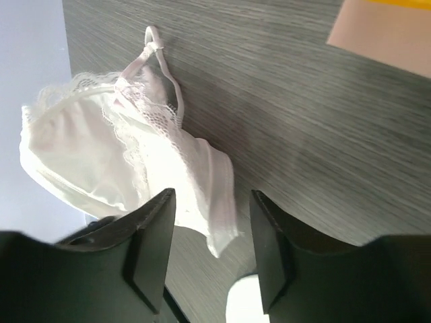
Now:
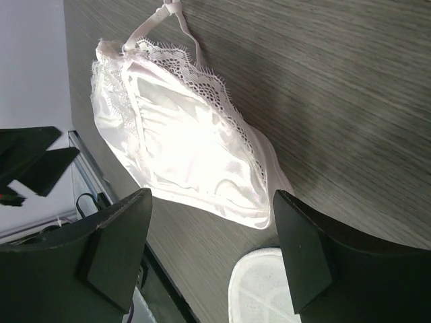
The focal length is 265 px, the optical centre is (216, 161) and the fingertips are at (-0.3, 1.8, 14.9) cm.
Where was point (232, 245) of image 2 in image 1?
[228, 271]
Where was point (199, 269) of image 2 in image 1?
[201, 294]
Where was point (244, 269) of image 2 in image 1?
[237, 294]
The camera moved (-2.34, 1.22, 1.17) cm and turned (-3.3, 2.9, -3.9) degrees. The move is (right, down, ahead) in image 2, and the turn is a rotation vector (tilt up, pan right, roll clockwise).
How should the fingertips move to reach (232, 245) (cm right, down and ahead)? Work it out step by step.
In image 1: (228, 271)
Lens distortion: small
With the camera's turn undone = (228, 271) rotated by (3.3, -2.9, 3.9) degrees = (208, 254)
Shift in x = 208 − 232 = -24 px
Pixels from centre = 208 − 216 = -8 px
Depth = (focal length × move right − pixels from centre × move ahead) / shift = (265 × (-2.34) − (-8) × 1.17) / (-24) = (-620.1 − (-9.36)) / (-24) = -610.74 / (-24) = 25.4 cm
Right of the camera = (x − centre x) × depth / focal length = (232 − 216) × 25.4 / 265 = 1.5 cm
Down from the camera = (y − centre y) × depth / focal length = (245 − 161) × 25.4 / 265 = 8.1 cm
Offset = (right, down, depth) − fingertips = (1.5, 8.1, 25.4) − (-0.3, 1.8, 14.9) = (1.8, 6.3, 10.5) cm
Between the fingers? no
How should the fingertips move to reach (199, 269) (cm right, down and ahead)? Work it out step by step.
In image 1: (201, 294)
Lens distortion: small
With the camera's turn undone = (201, 294) rotated by (3.3, -2.9, 3.9) degrees = (180, 274)
Shift in x = 180 − 199 = -19 px
Pixels from centre = 180 − 216 = -36 px
Depth = (focal length × move right − pixels from centre × move ahead) / shift = (265 × (-2.34) − (-36) × 1.17) / (-19) = (-620.1 − (-42.12)) / (-19) = -577.98 / (-19) = 30.4 cm
Right of the camera = (x − centre x) × depth / focal length = (199 − 216) × 30.4 / 265 = -2.0 cm
Down from the camera = (y − centre y) × depth / focal length = (269 − 161) × 30.4 / 265 = 12.4 cm
Offset = (right, down, depth) − fingertips = (-2.0, 12.4, 30.4) − (-0.3, 1.8, 14.9) = (-1.7, 10.6, 15.5) cm
Between the fingers? no
